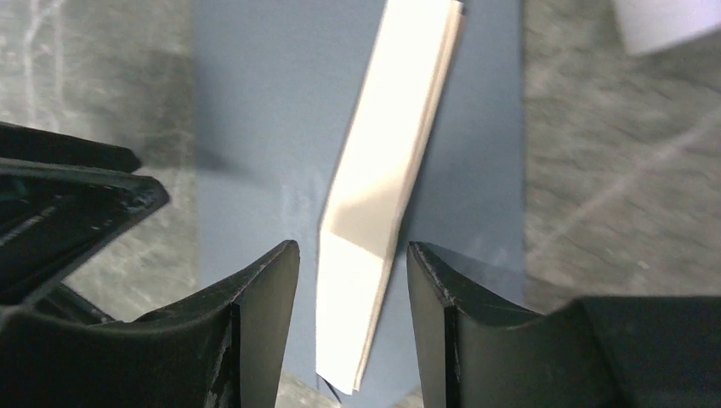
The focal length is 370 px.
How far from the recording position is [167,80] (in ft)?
0.600

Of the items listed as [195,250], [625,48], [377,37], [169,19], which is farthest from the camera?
[195,250]

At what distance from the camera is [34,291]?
137 millimetres

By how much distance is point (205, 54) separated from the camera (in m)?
0.166

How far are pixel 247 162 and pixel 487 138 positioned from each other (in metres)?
0.112

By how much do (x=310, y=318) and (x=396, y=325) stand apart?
0.051 m

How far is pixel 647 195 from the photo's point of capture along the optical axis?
111 mm

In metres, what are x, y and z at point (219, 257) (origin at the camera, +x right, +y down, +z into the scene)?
(-0.086, 0.033, 0.215)

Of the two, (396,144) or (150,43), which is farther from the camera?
(150,43)

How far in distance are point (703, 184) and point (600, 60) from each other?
0.151 ft

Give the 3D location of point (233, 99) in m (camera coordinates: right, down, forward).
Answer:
(-0.061, -0.047, 0.168)

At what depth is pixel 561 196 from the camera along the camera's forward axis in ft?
0.400

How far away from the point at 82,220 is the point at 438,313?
14.8 cm

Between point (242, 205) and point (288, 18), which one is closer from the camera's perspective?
point (288, 18)

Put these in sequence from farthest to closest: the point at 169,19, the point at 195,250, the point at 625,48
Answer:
the point at 195,250, the point at 169,19, the point at 625,48

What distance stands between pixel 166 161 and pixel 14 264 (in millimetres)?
86

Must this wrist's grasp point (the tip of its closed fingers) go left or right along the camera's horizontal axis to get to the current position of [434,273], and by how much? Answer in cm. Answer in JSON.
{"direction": "right", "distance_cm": 2.5}

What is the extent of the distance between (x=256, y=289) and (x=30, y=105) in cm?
27.0

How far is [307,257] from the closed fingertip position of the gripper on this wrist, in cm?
4.2

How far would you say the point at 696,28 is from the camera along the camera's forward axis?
0.298 ft

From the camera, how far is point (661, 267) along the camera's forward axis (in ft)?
0.381

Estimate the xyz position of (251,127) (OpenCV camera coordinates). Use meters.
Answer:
(-0.053, -0.035, 0.169)

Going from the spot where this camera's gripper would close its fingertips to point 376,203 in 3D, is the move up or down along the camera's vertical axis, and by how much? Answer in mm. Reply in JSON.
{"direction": "up", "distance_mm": 18}

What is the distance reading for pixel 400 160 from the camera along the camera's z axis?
140 millimetres

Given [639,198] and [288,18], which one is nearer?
[639,198]

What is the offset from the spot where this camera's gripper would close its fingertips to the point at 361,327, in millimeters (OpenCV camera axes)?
(3, 42, 29)

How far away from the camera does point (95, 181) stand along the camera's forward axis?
148 millimetres
